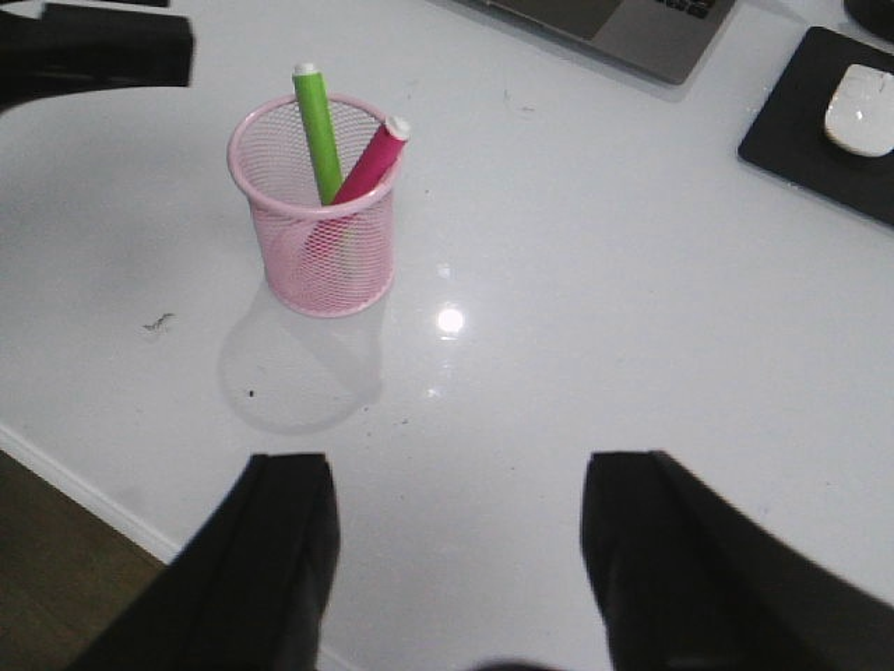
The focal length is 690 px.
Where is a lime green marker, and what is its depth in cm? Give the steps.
Location: (312, 98)
Edges: (304, 65), (333, 196)
Apparent span = √((333 − 304)² + (196 − 65)²) = 134 px
Real span ≈ 6.9 cm
Depth = focal length × real span / apparent span = 690 × 6.9 / 134 = 35.5 cm
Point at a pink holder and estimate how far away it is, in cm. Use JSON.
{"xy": [327, 257], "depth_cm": 37.2}
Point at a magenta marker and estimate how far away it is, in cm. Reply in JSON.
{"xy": [380, 154], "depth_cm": 34.4}
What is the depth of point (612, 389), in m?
0.407
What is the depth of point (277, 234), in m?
0.360
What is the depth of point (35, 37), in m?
0.224
